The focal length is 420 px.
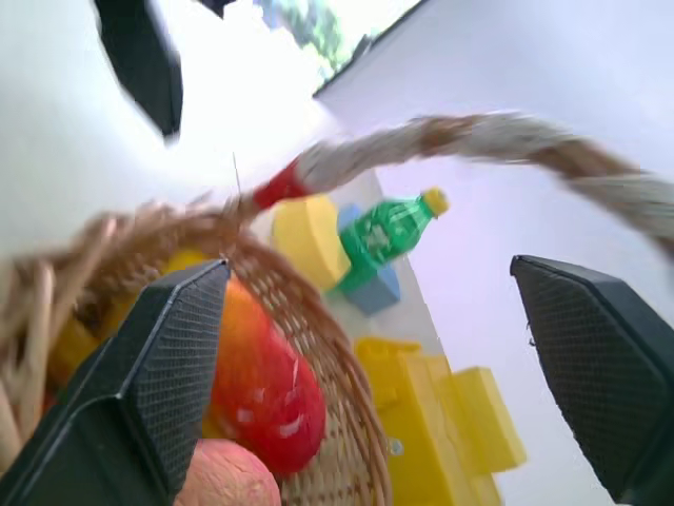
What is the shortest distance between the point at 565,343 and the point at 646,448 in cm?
2.2

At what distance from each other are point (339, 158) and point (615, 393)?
12.3 cm

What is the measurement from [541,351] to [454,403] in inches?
12.20

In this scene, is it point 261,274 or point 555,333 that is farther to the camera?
point 261,274

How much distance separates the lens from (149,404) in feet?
0.20

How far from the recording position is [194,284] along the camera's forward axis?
0.265ft

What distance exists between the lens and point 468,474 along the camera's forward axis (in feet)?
1.05

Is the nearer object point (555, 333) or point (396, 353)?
point (555, 333)

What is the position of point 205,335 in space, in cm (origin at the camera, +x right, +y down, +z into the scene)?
(-2.6, 1.7, 8.6)

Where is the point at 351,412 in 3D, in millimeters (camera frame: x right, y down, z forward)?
(11, 91, 235)

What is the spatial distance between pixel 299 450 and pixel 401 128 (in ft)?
0.49

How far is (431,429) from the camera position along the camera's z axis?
31.1cm

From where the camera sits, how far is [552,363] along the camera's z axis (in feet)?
0.28

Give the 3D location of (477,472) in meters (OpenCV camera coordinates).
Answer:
(0.119, 0.179, 0.336)

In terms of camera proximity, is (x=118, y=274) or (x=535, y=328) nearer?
(x=535, y=328)

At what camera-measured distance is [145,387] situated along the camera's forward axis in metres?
0.06

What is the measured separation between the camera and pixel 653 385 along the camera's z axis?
0.06 meters

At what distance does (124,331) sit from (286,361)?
13.3 cm

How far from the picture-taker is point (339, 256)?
0.39m

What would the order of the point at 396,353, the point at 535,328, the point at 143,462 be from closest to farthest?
the point at 143,462 → the point at 535,328 → the point at 396,353

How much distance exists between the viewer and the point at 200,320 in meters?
0.08

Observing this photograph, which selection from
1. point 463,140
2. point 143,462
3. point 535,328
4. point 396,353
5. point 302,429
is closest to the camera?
point 143,462

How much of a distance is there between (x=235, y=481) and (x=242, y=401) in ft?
0.11
